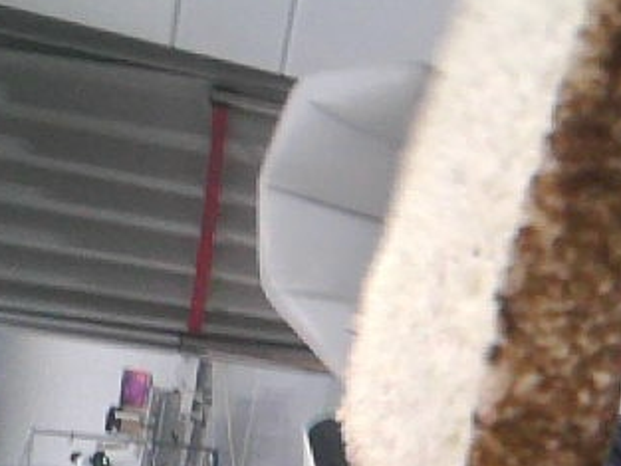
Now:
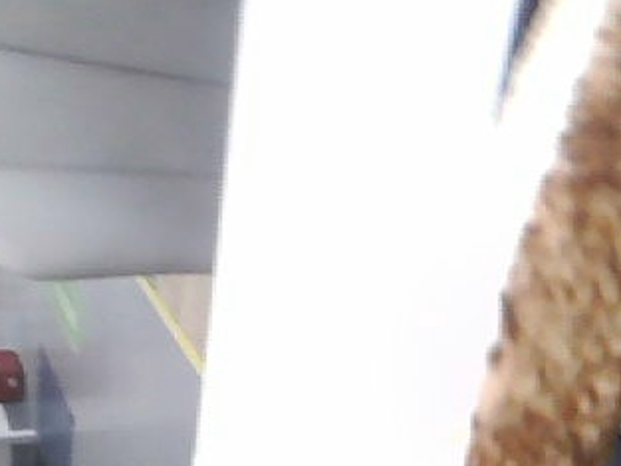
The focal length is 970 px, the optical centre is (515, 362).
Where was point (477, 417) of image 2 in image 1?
moved
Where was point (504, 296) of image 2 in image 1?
moved
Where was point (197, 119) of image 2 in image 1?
hidden
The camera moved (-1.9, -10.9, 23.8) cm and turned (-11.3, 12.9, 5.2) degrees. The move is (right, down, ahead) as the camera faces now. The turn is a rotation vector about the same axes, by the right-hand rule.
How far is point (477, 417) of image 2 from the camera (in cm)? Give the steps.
Same point in image 1: it moved, so can't triangulate
Depth ≈ 10.4 cm
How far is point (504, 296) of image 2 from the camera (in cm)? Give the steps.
Same point in image 1: it moved, so can't triangulate
Depth ≈ 10.1 cm
